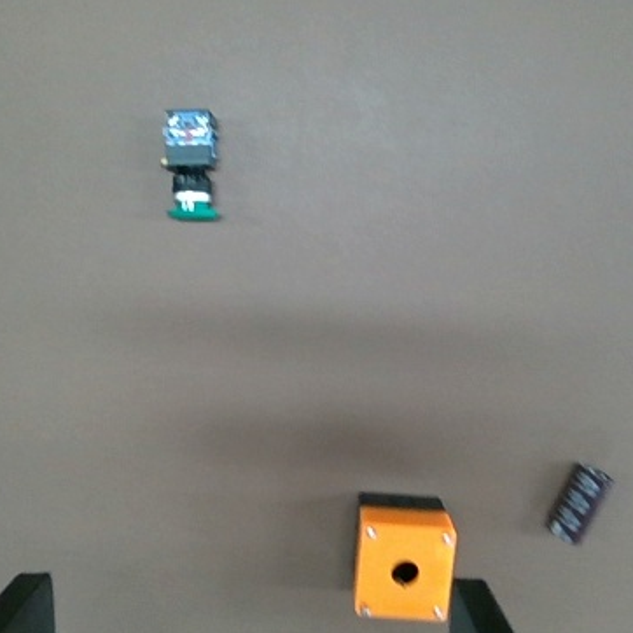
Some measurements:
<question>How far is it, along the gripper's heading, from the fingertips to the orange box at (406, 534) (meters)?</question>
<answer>Still 0.348 meters.</answer>
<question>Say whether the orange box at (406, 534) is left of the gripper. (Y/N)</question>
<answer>N</answer>
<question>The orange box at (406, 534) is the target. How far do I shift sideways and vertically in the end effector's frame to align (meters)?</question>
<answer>Move 0.094 meters right and 0.125 meters down.</answer>
